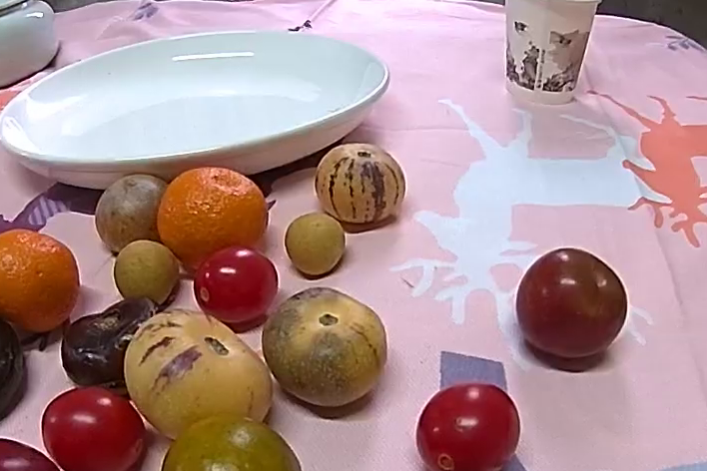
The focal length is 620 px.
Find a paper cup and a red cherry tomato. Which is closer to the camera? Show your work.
Paper cup: at (551, 14), depth ≈ 35.7 cm
Red cherry tomato: at (467, 433), depth ≈ 16.5 cm
Compare the depths: 16.5 < 35.7
Closer to the camera: red cherry tomato
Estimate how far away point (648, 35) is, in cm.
53.5
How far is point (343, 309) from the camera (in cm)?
20.1
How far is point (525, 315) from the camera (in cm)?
21.0
